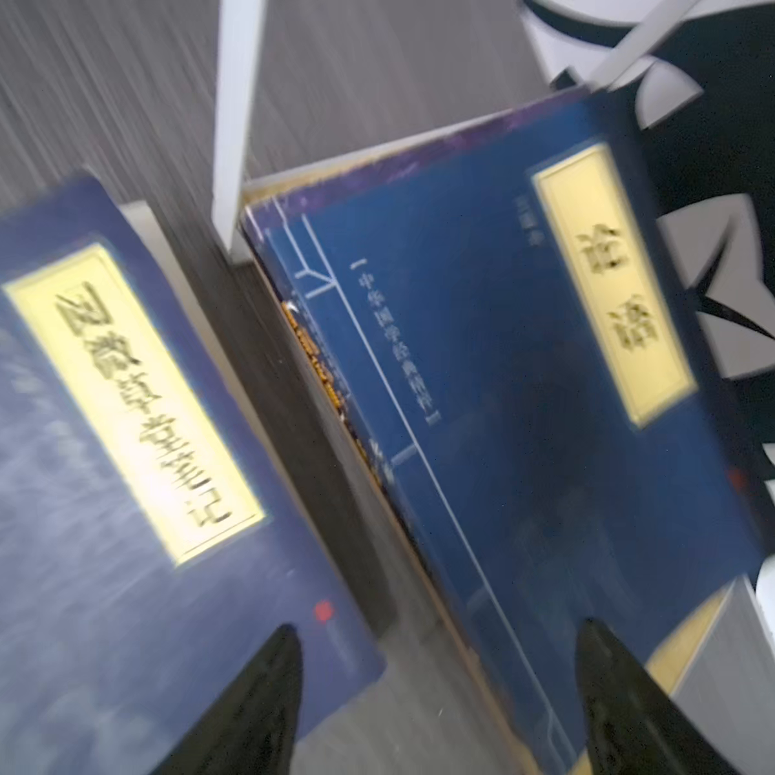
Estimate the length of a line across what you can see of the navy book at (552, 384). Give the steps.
Actual size ≈ 18.7 cm
Opposite edges: (421, 144), (681, 621)
Size in pixels = √((681 − 421)² + (621 − 144)²) = 543 px
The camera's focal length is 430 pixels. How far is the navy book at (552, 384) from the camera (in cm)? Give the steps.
Depth = focal length × actual size ÷ size in pixels = 430 × 18.7 ÷ 543 = 14.8 cm
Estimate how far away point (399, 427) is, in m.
0.127
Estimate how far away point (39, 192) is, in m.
0.148
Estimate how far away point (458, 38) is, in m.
0.251
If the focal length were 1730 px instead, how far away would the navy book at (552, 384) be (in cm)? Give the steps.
Depth = focal length × actual size ÷ size in pixels = 1730 × 18.7 ÷ 543 = 59.6 cm
